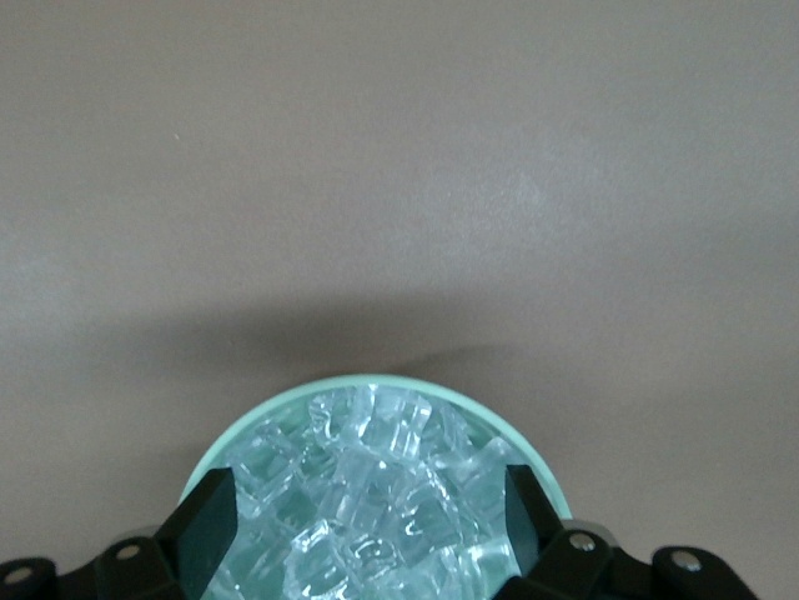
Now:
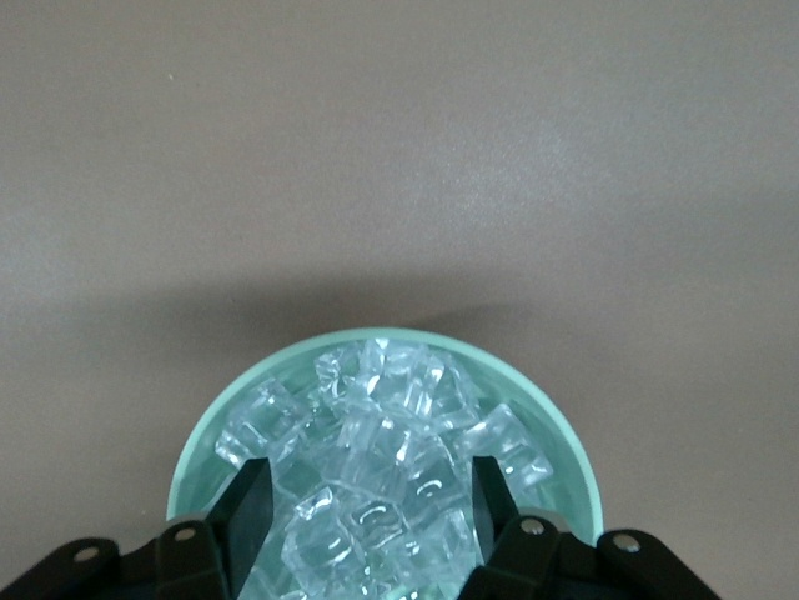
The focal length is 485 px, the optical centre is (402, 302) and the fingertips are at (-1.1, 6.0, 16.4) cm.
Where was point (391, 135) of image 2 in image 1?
[381, 188]
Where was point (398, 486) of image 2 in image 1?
[392, 522]
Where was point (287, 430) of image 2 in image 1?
[283, 468]
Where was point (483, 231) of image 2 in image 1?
[468, 277]
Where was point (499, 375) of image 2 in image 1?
[482, 419]
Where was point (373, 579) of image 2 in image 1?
out of view
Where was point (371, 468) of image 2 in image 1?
[365, 504]
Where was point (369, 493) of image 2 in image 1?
[361, 527]
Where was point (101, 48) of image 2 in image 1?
[112, 111]
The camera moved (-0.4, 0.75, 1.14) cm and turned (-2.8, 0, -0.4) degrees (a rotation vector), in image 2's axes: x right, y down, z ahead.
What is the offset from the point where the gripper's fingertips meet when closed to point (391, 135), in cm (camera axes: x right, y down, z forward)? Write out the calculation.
In image 1: (381, 188)
Lens distortion: small
With the camera's turn undone = (381, 188) rotated by (2.8, 0, 0.4) degrees = (382, 163)
Disparity in y = 163 - 135 = 28 px
Pixels from centre = 163 - 302 = -139 px
Depth = (focal length × move down - pixels from centre × move ahead) / disparity = (485 × 0.75 - (-139) × 1.14) / 28 = (363.75 - (-158.46)) / 28 = 522.21 / 28 = 18.7 cm
Right of the camera = (x - centre x) × depth / focal length = (391 - 402) × 18.7 / 485 = -0.4 cm
Down from the camera = (y - centre y) × depth / focal length = (135 - 302) × 18.7 / 485 = -6.4 cm
From the fingertips = (right, down, depth) - fingertips = (-0.4, -6.4, 18.7) - (-1.1, 6.0, 16.4) = (0.7, -12.4, 2.3) cm
Between the fingers? no
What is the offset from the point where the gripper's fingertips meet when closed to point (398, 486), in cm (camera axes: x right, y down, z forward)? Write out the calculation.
In image 1: (392, 522)
Lens distortion: small
With the camera's turn undone = (392, 522) rotated by (2.8, 0, 0.4) degrees = (391, 494)
Disparity in y = 494 - 486 = 8 px, too small to triangulate
Depth ≈ 17.2 cm
Right of the camera = (x - centre x) × depth / focal length = (398 - 402) × 17.2 / 485 = -0.1 cm
Down from the camera = (y - centre y) × depth / focal length = (486 - 302) × 17.2 / 485 = 6.5 cm
From the fingertips = (right, down, depth) - fingertips = (-0.1, 6.5, 17.2) - (-1.1, 6.0, 16.4) = (1.0, 0.5, 0.8) cm
Between the fingers? maybe
